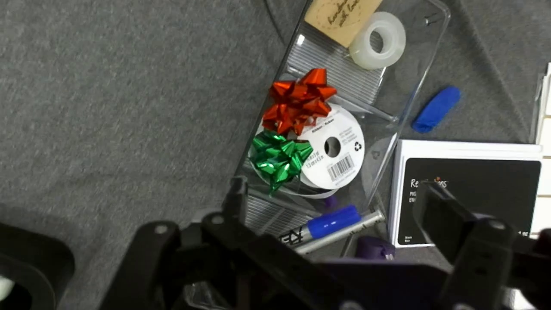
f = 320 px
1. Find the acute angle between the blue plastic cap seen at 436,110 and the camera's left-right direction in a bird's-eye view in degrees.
47
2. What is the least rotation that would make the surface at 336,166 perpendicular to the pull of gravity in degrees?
17
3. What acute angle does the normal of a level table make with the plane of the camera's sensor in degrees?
75
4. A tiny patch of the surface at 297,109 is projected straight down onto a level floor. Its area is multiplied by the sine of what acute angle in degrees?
45
